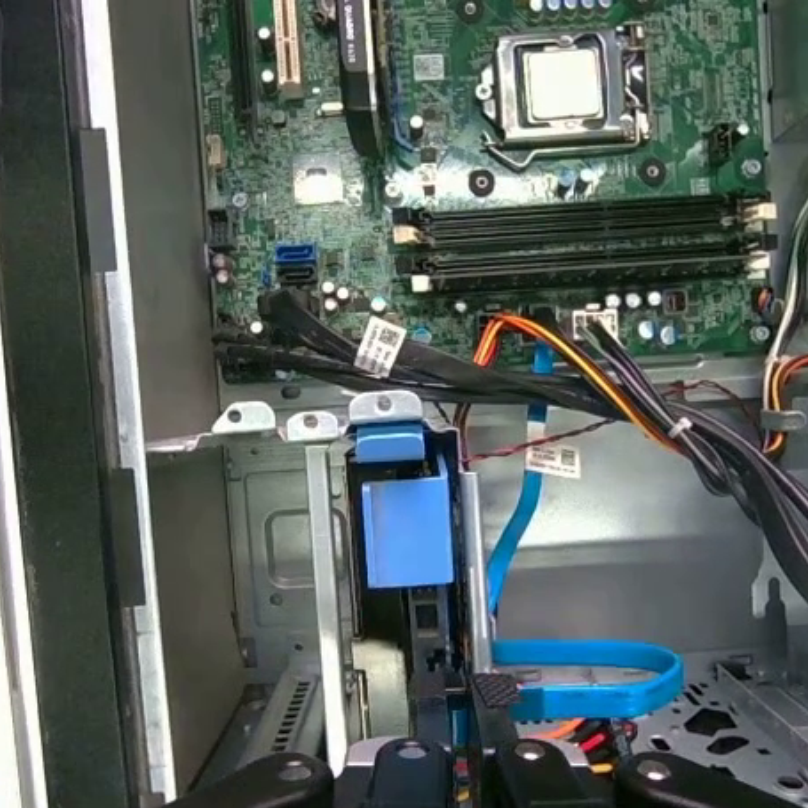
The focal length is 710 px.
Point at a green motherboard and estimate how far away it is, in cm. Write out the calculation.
Location: (324, 196)
Opposite edges: (206, 177), (764, 177)
Apparent span = 764 - 206 = 558 px
True span ≈ 24.4 cm
Distance from the camera = focal length * true span / apparent span = 710 * 24.4 / 558 = 31.0 cm
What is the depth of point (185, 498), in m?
0.259
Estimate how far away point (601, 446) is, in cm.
33.1
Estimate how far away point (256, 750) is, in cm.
25.1
